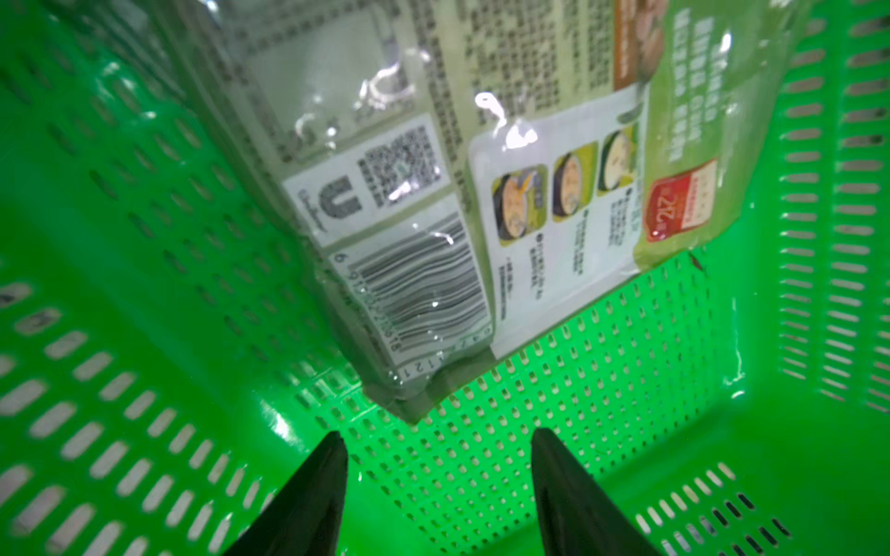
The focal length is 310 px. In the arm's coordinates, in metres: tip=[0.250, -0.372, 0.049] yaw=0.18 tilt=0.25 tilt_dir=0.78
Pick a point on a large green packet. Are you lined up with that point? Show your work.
Large green packet: at (492, 153)
Spot straight below the gripper: (423, 381)
Error right in the image ≈ 0.009 m
Error up in the image ≈ 0.079 m
Image right, in the arm's axes = (cos(yaw), sin(yaw)) = (cos(0.18), sin(0.18)) = (0.984, 0.179)
Image up, in the arm's axes = (-sin(yaw), cos(yaw)) = (-0.179, 0.984)
Move = error right × image right + error up × image up = 0.009 × (0.984, 0.179) + 0.079 × (-0.179, 0.984) = (-0.005, 0.079) m
New position = tip + move = (0.250, -0.372) + (-0.005, 0.079) = (0.245, -0.293) m
Distance to move = √((-0.005)² + 0.079²) = 0.079 m
Lined up (within 0.02 m)? 0.079 ≥ 0.02, so no
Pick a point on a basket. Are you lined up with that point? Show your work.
Basket: at (712, 387)
Spot straight below the gripper: (423, 381)
Error right in the image ≈ 0.152 m
Error up in the image ≈ -0.029 m
Image right, in the arm's axes = (cos(yaw), sin(yaw)) = (cos(0.18), sin(0.18)) = (0.984, 0.179)
Image up, in the arm's axes = (-sin(yaw), cos(yaw)) = (-0.179, 0.984)
Move = error right × image right + error up × image up = 0.152 × (0.984, 0.179) + (-0.029) × (-0.179, 0.984) = (0.155, -0.001) m
New position = tip + move = (0.250, -0.372) + (0.155, -0.001) = (0.405, -0.373) m
Distance to move = √(0.155² + (-0.001)²) = 0.155 m
Lined up (within 0.02 m)? 0.155 ≥ 0.02, so no
